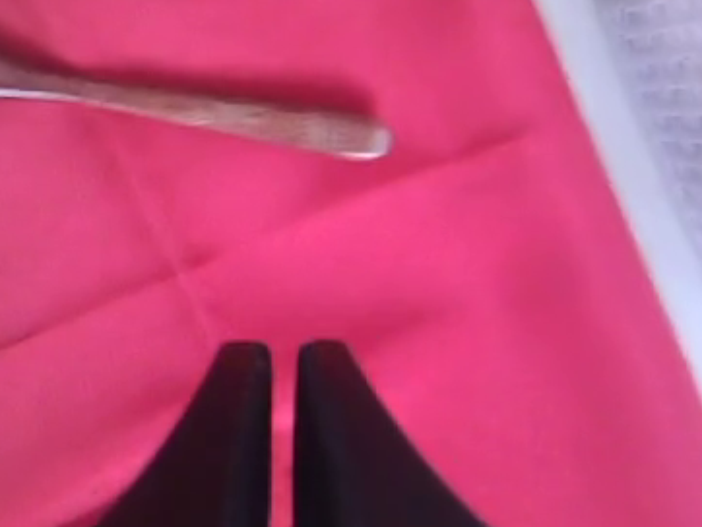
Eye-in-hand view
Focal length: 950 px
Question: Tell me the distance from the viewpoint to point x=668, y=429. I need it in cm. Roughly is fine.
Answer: 32 cm.

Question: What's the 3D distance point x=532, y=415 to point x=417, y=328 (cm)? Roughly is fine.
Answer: 5 cm.

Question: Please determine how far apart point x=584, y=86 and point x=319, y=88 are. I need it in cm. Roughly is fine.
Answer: 9 cm.

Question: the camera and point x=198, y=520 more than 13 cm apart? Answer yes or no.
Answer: No.

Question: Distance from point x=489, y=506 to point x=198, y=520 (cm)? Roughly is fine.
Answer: 25 cm.

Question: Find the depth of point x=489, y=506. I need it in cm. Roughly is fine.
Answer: 32 cm.

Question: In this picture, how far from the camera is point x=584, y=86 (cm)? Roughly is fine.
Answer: 32 cm.

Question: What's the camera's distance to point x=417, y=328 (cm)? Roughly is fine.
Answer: 30 cm.

